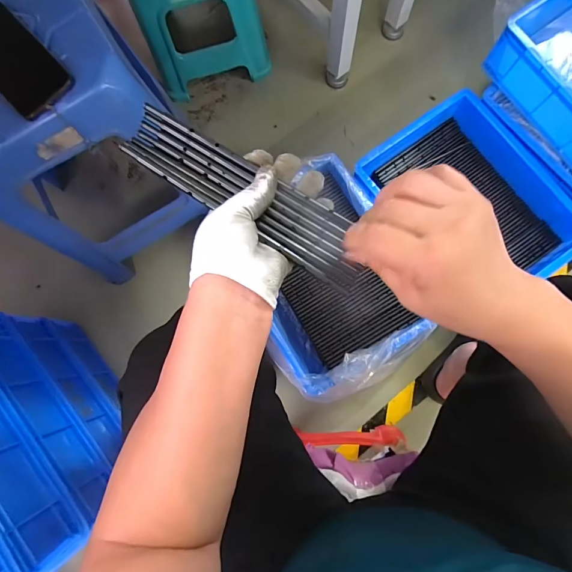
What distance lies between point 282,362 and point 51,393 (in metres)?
0.396

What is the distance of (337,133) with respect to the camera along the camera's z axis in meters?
0.857

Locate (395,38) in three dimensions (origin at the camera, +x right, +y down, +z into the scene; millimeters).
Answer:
(283, -637, 886)

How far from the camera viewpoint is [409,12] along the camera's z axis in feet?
2.708

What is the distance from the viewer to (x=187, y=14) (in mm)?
870

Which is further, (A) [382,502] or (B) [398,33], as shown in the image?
(B) [398,33]

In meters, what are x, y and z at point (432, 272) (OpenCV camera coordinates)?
(0.089, -0.008, 0.208)

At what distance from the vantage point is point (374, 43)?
89.6cm

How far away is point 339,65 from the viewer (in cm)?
79.7

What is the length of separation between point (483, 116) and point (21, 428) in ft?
3.324

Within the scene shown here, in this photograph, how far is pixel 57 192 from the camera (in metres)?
0.810

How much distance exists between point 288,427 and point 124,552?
0.207 meters

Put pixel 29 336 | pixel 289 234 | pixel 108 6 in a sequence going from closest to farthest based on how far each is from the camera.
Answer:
1. pixel 289 234
2. pixel 29 336
3. pixel 108 6

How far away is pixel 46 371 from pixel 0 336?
3.52 inches

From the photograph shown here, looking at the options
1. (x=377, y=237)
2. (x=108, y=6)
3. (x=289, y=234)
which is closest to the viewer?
(x=377, y=237)

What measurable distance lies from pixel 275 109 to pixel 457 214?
78.9cm

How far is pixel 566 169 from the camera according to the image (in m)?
0.702

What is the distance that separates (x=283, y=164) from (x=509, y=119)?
0.707 m

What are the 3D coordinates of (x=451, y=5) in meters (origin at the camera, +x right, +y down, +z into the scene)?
(0.394, -0.668, 0.819)

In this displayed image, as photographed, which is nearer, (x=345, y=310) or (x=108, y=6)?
(x=345, y=310)

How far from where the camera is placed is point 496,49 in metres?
0.698

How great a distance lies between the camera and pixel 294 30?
0.878m

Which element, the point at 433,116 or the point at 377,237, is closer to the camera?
the point at 377,237
